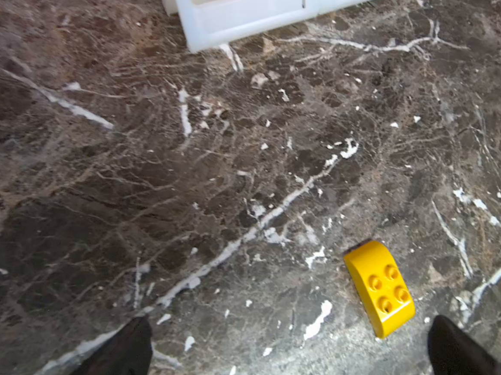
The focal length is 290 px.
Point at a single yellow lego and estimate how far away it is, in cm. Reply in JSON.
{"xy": [380, 288], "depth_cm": 21.7}
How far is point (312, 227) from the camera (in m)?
0.24
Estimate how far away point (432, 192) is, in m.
0.28
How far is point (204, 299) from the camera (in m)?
0.21
